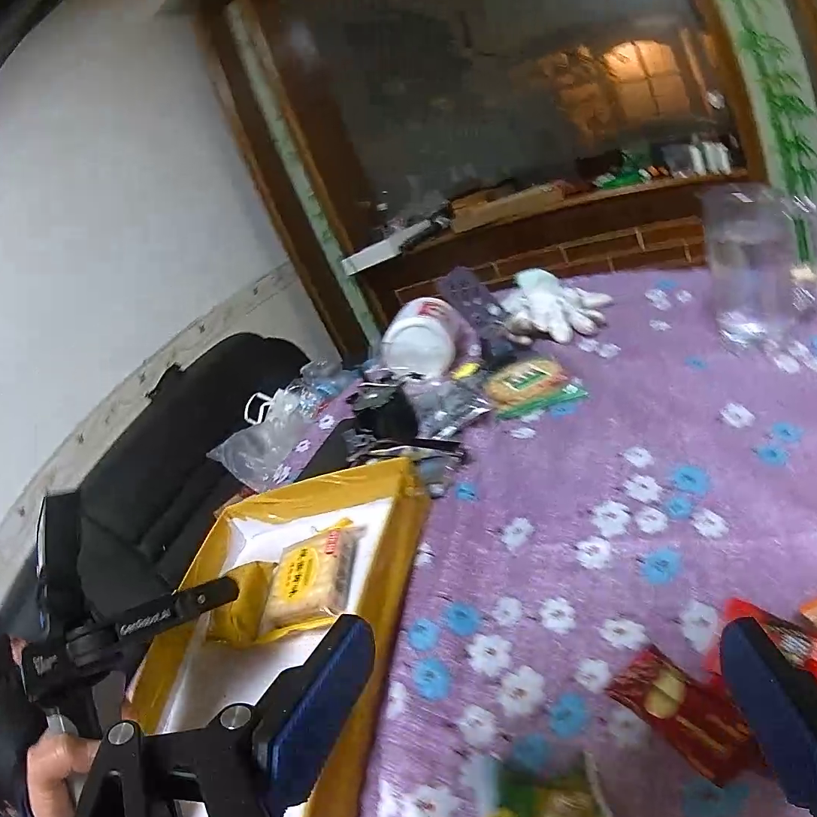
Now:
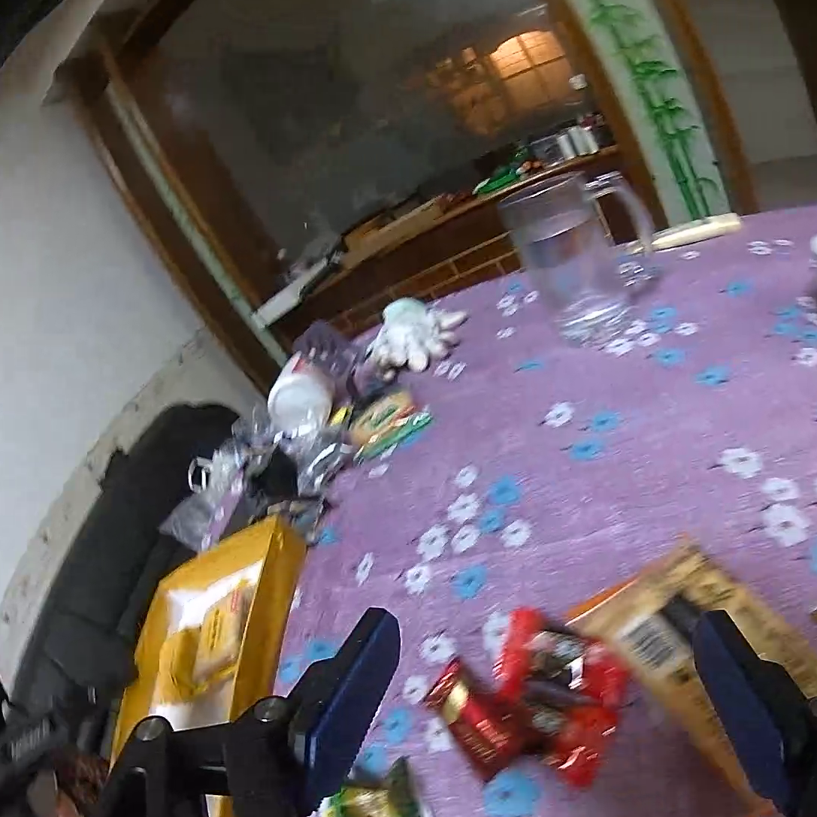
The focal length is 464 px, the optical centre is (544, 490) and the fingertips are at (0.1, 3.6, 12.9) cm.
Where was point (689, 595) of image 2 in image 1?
out of view
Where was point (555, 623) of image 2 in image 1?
[775, 617]
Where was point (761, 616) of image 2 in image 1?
out of view
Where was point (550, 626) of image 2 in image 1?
[770, 619]
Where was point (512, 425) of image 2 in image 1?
[686, 417]
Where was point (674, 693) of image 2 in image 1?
out of view
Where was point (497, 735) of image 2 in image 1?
[734, 728]
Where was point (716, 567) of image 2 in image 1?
out of view
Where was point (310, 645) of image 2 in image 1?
[450, 609]
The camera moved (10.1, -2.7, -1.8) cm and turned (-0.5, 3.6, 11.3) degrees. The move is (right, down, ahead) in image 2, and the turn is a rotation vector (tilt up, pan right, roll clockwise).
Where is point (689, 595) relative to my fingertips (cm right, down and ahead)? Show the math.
Match in image 1: out of view, so can't triangulate
Depth ≈ 17.7 cm
Right of the camera ≈ 5.8 cm
Down from the camera ≈ 4.2 cm
From the fingertips = (right, down, depth) - fingertips = (5.8, 4.2, 17.7) - (0.1, 3.6, 12.9) = (5.7, 0.6, 4.8) cm
Would the fingertips close on that exact spot? no
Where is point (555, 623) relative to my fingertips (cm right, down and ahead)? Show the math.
Match in image 1: (775, 617)
Lens distortion: too large to triangulate
Depth ≈ 21.5 cm
Right of the camera = (x - centre x) * depth / focal length = (555 - 544) * 21.5 / 464 = 0.5 cm
Down from the camera = (y - centre y) * depth / focal length = (623 - 490) * 21.5 / 464 = 6.2 cm
From the fingertips = (right, down, depth) - fingertips = (0.5, 6.2, 21.5) - (0.1, 3.6, 12.9) = (0.4, 2.6, 8.6) cm
Would the fingertips close on that exact spot? no
